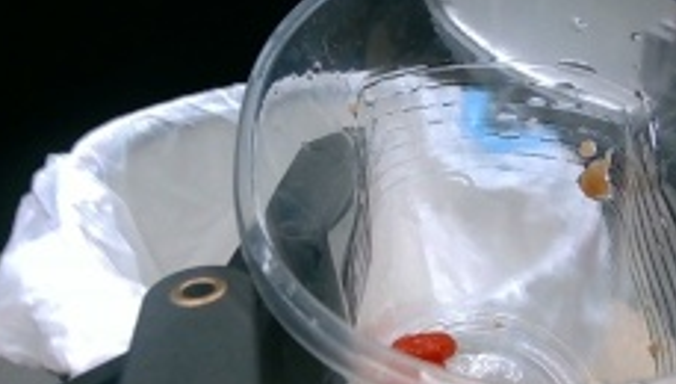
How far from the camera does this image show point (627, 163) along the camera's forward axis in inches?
4.86

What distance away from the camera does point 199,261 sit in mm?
367

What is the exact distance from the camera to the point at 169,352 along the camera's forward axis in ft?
0.218

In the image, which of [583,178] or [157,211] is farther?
[157,211]

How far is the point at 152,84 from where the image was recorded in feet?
3.984

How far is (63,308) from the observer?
20.8 cm

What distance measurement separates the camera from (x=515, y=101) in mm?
136

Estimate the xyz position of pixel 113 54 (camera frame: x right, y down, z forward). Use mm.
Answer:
(-381, -240, 1167)

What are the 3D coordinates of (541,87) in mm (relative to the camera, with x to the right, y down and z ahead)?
(44, -22, 132)

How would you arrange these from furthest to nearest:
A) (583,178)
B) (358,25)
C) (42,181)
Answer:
1. (42,181)
2. (583,178)
3. (358,25)

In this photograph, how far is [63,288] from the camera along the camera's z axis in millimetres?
214

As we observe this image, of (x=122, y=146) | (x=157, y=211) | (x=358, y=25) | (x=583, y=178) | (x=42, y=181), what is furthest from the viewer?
(x=157, y=211)

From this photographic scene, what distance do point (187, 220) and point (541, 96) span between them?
252 millimetres

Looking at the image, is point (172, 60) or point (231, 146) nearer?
point (231, 146)

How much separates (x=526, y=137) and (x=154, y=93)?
3.805 feet

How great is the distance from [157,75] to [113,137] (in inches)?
37.60

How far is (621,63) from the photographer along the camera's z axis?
0.382ft

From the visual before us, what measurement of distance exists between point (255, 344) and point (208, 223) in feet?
0.981

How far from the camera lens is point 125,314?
0.664 ft

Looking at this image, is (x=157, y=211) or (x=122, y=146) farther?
(x=157, y=211)

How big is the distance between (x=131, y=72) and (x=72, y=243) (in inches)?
40.39

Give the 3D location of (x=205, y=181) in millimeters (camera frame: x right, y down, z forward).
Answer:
(-66, -6, 346)

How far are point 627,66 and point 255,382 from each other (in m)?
0.092
